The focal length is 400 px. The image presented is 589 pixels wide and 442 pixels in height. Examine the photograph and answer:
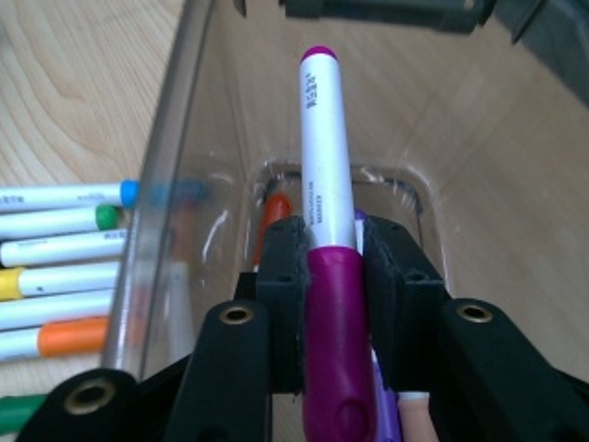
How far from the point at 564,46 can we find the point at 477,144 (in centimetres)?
6.8

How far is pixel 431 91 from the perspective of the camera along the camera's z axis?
222 millimetres

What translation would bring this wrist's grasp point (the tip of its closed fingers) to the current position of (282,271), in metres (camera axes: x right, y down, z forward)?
(-0.013, 0.003, -0.034)

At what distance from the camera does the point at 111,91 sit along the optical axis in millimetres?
287

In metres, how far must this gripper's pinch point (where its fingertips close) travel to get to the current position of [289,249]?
0.027

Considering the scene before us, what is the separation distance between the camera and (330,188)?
0.380 ft

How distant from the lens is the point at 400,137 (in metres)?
0.258

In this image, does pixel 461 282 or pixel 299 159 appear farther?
pixel 299 159

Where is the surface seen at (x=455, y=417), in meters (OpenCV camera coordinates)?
(0.027, 0.032, 0.065)

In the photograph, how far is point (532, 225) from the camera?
185 mm

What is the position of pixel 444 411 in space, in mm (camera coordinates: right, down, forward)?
(26, 33, 69)

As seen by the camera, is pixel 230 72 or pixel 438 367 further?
pixel 230 72

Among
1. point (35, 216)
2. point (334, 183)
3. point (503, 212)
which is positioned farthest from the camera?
point (35, 216)

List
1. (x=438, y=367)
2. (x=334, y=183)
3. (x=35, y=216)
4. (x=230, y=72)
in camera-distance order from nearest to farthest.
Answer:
(x=438, y=367)
(x=334, y=183)
(x=230, y=72)
(x=35, y=216)

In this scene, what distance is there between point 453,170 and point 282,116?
0.111m

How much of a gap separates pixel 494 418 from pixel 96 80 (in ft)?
1.048

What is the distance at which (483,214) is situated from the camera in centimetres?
22.7

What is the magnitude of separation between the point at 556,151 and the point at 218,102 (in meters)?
0.144

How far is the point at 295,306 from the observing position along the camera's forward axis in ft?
0.246

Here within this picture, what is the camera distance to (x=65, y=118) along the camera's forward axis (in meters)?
0.274

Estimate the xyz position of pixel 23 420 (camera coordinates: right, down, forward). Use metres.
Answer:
(-0.127, 0.093, 0.187)

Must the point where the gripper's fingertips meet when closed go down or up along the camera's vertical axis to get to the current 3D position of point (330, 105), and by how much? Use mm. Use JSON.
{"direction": "up", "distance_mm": 48}

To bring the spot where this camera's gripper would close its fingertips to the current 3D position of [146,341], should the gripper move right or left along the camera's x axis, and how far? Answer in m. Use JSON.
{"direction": "left", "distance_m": 0.046}

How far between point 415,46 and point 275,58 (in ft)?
0.232

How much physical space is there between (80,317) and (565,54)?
0.258m

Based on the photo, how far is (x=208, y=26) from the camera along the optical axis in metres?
0.146
